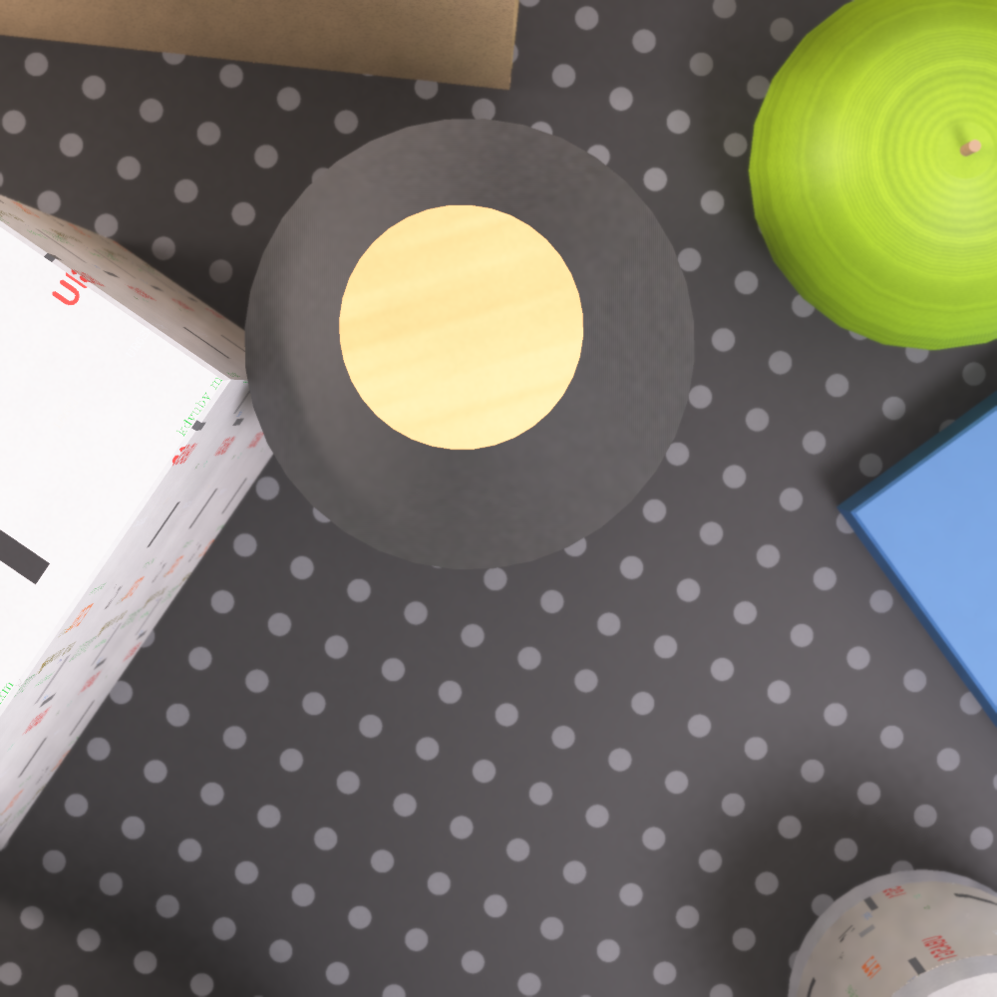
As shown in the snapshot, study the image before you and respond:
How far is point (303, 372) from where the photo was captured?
1.302ft

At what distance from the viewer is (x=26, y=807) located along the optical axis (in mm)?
598

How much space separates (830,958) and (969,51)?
208mm

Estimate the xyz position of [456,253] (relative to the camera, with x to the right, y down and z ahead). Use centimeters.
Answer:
(-0.5, -3.0, 30.8)

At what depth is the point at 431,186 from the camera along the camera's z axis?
39.2 cm

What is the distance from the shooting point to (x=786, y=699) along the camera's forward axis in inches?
24.13

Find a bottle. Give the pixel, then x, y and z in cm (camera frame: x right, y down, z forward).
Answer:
(470, 344), at (-0.3, -1.9, 30.9)

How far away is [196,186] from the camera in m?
0.607

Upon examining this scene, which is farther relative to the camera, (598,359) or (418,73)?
(418,73)

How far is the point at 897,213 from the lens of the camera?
0.535 meters

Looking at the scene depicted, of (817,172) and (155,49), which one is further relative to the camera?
(155,49)

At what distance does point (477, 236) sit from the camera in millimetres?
308

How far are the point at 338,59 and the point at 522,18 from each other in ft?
0.166

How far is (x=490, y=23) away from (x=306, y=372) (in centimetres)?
13.2

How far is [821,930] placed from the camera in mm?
605

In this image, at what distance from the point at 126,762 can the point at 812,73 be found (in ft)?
0.765

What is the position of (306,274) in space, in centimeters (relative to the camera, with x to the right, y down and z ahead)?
(-3.1, -3.6, 39.9)

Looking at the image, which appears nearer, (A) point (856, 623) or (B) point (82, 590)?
(B) point (82, 590)
